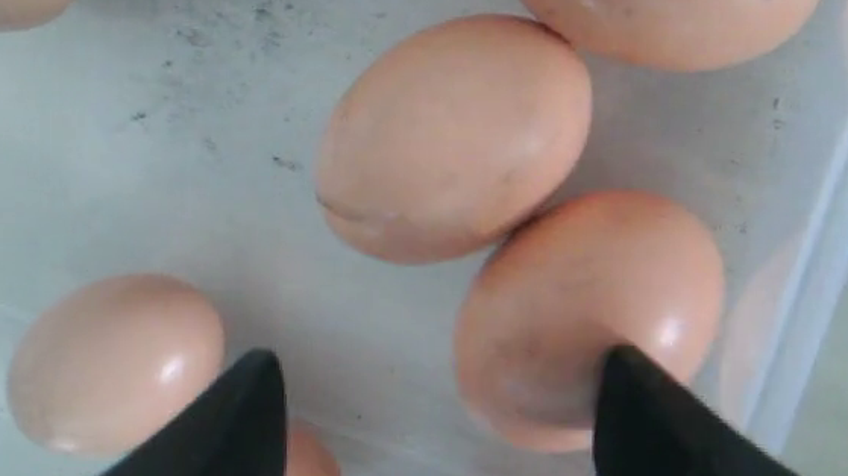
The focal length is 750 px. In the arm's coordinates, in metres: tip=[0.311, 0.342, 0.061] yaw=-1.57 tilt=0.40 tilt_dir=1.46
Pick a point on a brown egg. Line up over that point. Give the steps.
Brown egg: at (619, 267)
Where the gripper would land: (475, 364)
Error right in the picture ≈ 0.022 m
Error up in the picture ≈ 0.020 m
Picture right, in the arm's axes = (cos(yaw), sin(yaw)) = (cos(-1.57), sin(-1.57)) = (0.001, -1.000)
Picture up, in the arm's axes = (-sin(yaw), cos(yaw)) = (1.000, 0.001)
Move = error right × picture right + error up × picture up = 0.022 × (0.001, -1.000) + 0.020 × (1.000, 0.001) = (0.020, -0.022) m
Target = tip + move = (0.311, 0.342) + (0.020, -0.022) = (0.331, 0.320) m
Distance to move = √(0.020² + (-0.022)²) = 0.030 m
Lined up before the move (within 0.02 m)? 0.030 ≥ 0.02, so no
